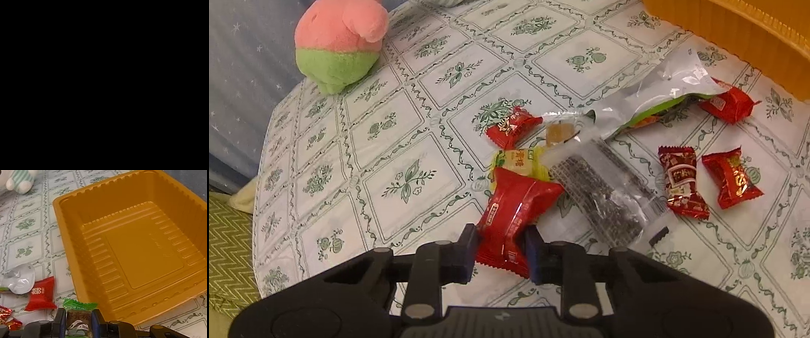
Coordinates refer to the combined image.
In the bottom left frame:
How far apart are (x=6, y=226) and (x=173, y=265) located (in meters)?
0.393

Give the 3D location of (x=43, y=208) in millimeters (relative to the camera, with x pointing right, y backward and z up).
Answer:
(-143, -451, 112)

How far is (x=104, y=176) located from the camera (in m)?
0.496

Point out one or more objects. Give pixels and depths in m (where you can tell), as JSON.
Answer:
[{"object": "orange tray", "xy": [157, 172], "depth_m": 0.342}, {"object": "green-and-brown candy", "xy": [79, 305]}]

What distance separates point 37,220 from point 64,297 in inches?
8.76

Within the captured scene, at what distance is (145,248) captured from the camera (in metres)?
0.309

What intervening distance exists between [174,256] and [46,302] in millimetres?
199

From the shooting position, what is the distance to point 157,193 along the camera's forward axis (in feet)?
1.190

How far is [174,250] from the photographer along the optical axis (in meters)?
0.294

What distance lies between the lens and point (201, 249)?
0.900 ft

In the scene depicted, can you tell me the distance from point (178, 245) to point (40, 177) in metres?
0.514

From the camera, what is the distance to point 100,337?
0.293 ft

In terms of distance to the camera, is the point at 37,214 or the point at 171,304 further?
the point at 37,214

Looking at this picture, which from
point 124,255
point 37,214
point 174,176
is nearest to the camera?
point 124,255

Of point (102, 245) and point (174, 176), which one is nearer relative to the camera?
point (102, 245)

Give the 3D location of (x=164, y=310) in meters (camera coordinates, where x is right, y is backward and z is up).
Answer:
(0.057, -0.171, -0.051)

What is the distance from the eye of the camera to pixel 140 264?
0.956ft

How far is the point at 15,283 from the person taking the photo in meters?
0.282
